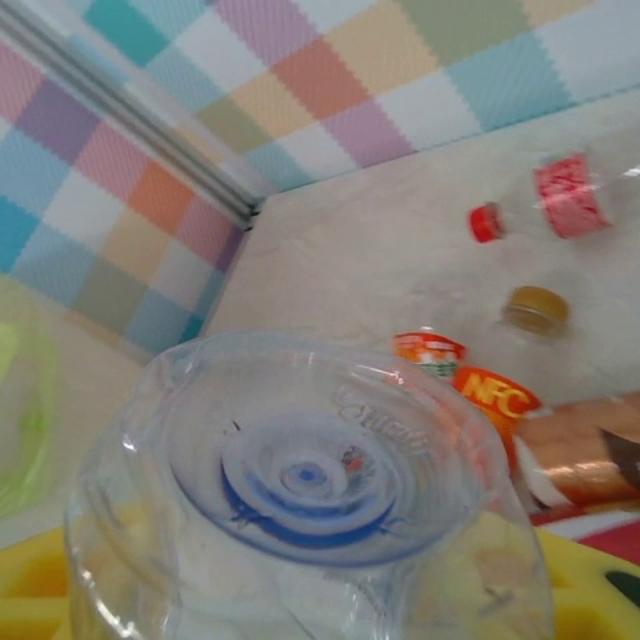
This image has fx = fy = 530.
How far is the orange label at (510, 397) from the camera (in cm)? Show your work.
Physical size ≈ 3.0 cm
Edge pixels: (487, 415), (525, 387)
Size in the image = √((525 − 487)² + (415 − 387)²) = 47 px
Distance = focal length × physical size ÷ size in the image = 530 × 3.0 ÷ 47 = 33.8 cm
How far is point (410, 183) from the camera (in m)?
0.579
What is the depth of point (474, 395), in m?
0.329
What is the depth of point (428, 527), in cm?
7.3
